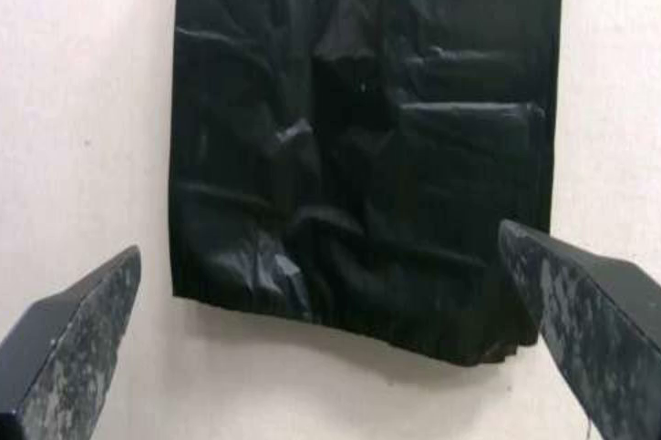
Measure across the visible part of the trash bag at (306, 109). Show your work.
Actual size ≈ 31.8 cm
Endpoints: (172, 104), (554, 121)
Apparent size = √((554 − 172)² + (121 − 104)²) = 382 px
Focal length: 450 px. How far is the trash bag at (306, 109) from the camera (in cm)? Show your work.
Depth = focal length × actual size / apparent size = 450 × 31.8 / 382 = 37.5 cm
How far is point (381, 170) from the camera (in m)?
0.377
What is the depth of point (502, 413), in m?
0.421
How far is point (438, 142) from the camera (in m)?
0.360
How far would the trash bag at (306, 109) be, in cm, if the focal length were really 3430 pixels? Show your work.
Depth = focal length × actual size / apparent size = 3430 × 31.8 / 382 = 285.5 cm
